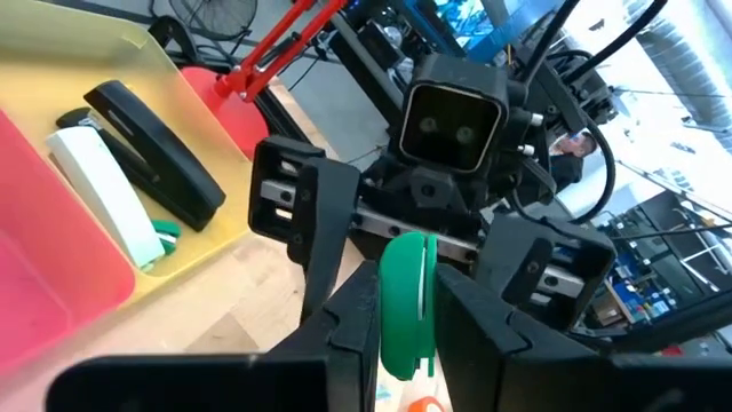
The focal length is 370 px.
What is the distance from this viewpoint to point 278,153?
0.627 feet

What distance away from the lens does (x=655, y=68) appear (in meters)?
3.66

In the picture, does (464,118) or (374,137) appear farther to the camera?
(374,137)

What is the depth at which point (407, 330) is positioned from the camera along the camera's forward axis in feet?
0.32

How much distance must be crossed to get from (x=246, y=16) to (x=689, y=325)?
2470mm

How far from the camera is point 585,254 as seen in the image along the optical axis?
0.568 feet

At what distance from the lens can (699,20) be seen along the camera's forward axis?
10.654 ft

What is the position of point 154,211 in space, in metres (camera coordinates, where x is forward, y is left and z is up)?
(0.356, 0.207, -0.001)

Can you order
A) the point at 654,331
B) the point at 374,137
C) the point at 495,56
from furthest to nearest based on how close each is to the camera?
the point at 374,137 > the point at 495,56 > the point at 654,331

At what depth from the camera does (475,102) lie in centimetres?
16.9

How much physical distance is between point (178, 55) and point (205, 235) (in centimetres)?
28.9

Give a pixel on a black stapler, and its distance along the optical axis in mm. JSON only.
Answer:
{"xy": [153, 155], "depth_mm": 339}

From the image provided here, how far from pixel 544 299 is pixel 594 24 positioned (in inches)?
184.50

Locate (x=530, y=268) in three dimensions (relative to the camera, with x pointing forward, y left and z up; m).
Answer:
(0.167, -0.073, -0.026)

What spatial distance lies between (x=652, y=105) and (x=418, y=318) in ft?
16.18

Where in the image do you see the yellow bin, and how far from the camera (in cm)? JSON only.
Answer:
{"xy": [69, 33], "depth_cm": 34.7}

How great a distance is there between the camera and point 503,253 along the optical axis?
0.532 feet

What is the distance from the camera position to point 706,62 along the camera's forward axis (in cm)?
335.9

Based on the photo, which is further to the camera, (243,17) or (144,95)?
(243,17)
